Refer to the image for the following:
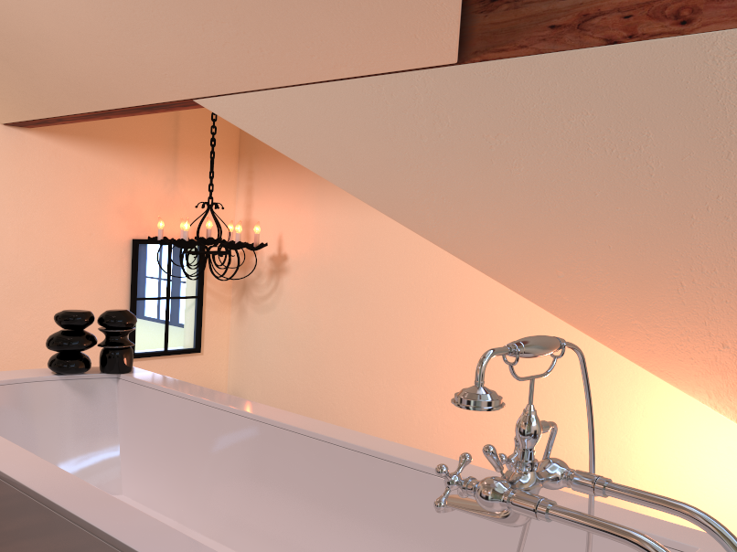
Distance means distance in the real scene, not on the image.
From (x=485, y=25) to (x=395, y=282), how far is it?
2.06 meters

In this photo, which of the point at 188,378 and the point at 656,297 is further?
the point at 188,378

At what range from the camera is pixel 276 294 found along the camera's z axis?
4.44m

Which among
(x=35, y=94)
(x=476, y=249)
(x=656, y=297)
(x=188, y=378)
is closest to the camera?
(x=656, y=297)

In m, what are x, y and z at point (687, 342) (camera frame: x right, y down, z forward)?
(0.81, 0.17, 2.05)

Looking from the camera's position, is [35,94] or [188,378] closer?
[35,94]

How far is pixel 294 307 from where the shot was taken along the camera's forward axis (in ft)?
14.2

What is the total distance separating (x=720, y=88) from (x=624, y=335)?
0.79 metres

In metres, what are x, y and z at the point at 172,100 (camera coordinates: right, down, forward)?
(-0.66, -0.59, 2.72)

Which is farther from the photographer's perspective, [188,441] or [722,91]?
[188,441]

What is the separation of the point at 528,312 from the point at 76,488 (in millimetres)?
2215

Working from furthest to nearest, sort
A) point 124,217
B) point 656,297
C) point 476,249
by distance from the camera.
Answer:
point 124,217, point 476,249, point 656,297

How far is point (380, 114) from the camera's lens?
218 cm

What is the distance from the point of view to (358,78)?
214 cm

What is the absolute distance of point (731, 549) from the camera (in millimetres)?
1067

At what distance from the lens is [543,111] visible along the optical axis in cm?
185

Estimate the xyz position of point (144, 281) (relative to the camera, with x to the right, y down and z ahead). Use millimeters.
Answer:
(-1185, 32, 4280)

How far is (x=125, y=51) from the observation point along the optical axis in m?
2.54

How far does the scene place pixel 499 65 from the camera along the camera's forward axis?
1.85 m

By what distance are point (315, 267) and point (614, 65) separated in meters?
2.68

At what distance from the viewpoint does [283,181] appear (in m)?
4.39

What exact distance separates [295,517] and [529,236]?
0.94m

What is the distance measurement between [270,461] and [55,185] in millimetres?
2371
